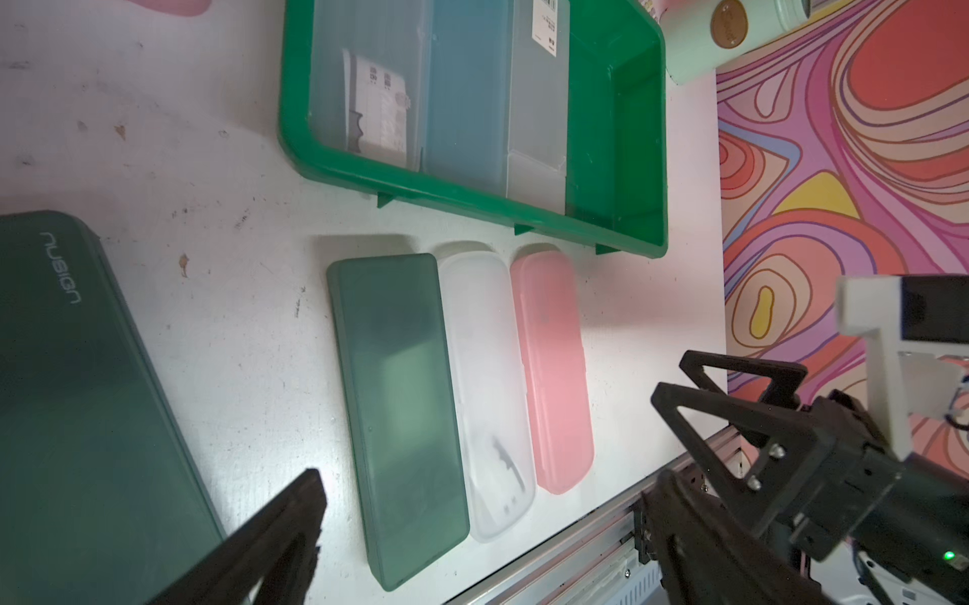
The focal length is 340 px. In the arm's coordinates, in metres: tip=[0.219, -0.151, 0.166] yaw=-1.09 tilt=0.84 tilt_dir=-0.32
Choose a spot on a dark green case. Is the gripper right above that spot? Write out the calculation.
Dark green case: at (385, 293)
Spot straight below the gripper: (335, 398)
Error right in the image: about 0.021 m
Error up in the image: about 0.062 m
Image right, in the arm's axes = (cos(yaw), sin(yaw)) = (cos(-1.09), sin(-1.09)) = (0.462, -0.887)
Image up, in the arm's axes = (-sin(yaw), cos(yaw)) = (0.887, 0.462)
Move = error right * image right + error up * image up = 0.021 * (0.462, -0.887) + 0.062 * (0.887, 0.462) = (0.065, 0.010) m
Target = tip + move = (0.219, -0.151) + (0.065, 0.010) = (0.284, -0.141) m
Distance to move = sqrt(0.065^2 + 0.010^2) = 0.066 m
Lined up (within 0.02 m)? 0.066 >= 0.02, so no
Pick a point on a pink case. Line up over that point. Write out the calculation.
Pink case: at (543, 274)
Spot straight below the gripper: (335, 398)
Error right in the image: about 0.176 m
Error up in the image: about 0.087 m
Image right, in the arm's axes = (cos(yaw), sin(yaw)) = (cos(-1.09), sin(-1.09)) = (0.462, -0.887)
Image up, in the arm's axes = (-sin(yaw), cos(yaw)) = (0.887, 0.462)
Move = error right * image right + error up * image up = 0.176 * (0.462, -0.887) + 0.087 * (0.887, 0.462) = (0.158, -0.116) m
Target = tip + move = (0.219, -0.151) + (0.158, -0.116) = (0.377, -0.267) m
Distance to move = sqrt(0.158^2 + (-0.116)^2) = 0.196 m
Lined up already (within 0.02 m)? 0.196 >= 0.02, so no
